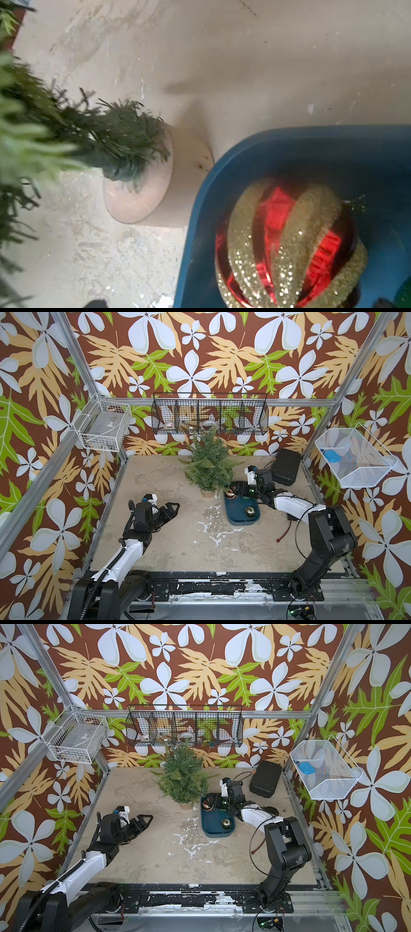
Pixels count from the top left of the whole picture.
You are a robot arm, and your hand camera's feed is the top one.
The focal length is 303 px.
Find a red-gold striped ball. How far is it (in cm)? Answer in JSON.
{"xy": [288, 264], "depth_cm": 12.2}
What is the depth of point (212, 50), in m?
0.29
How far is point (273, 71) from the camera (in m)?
0.24
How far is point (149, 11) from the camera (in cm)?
36.5
